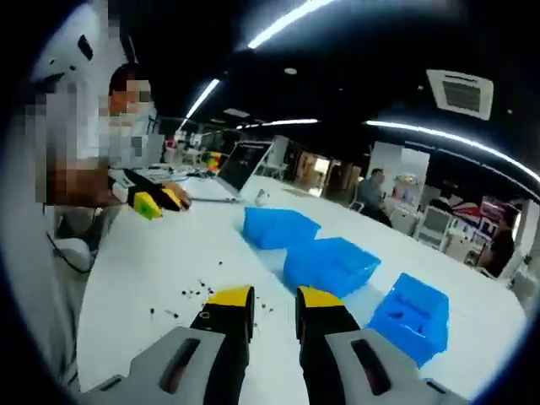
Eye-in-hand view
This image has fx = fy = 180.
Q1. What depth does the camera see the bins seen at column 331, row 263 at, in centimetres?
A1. 35.5 centimetres

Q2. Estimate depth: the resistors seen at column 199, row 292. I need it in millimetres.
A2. 202 millimetres

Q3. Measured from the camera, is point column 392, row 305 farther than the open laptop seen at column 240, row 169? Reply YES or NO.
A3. NO

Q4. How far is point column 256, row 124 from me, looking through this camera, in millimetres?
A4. 4922 millimetres

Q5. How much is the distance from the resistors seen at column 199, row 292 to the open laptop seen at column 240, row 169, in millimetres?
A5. 593 millimetres

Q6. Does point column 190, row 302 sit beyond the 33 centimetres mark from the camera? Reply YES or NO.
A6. NO

